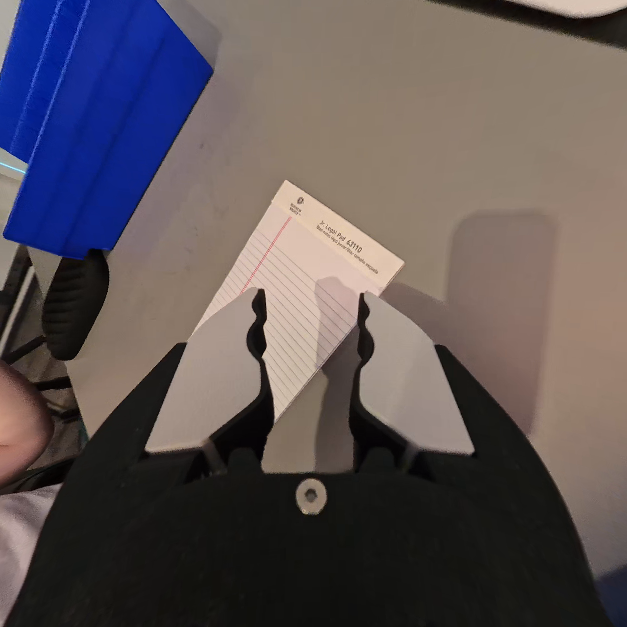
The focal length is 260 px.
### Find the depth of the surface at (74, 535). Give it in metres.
0.046m.

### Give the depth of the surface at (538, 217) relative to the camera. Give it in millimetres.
141mm.

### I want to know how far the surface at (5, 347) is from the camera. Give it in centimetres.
246.9cm.

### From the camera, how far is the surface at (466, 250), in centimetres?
15.7cm.

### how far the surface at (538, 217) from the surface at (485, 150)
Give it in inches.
2.0in.

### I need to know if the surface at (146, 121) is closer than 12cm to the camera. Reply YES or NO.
NO.

